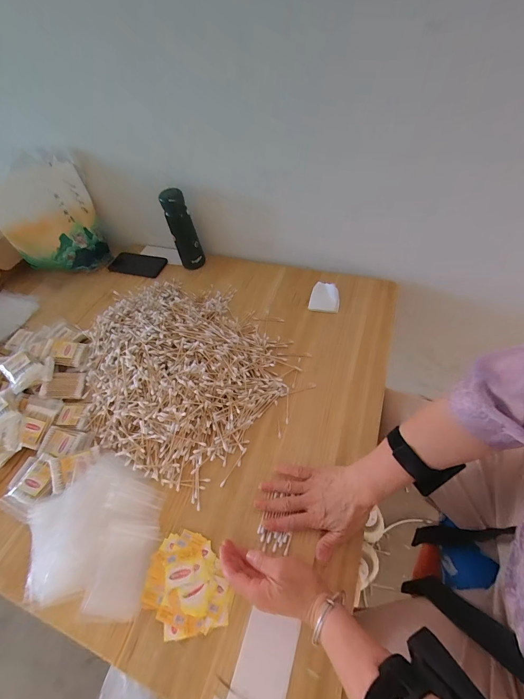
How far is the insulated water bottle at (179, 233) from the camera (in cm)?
67.1
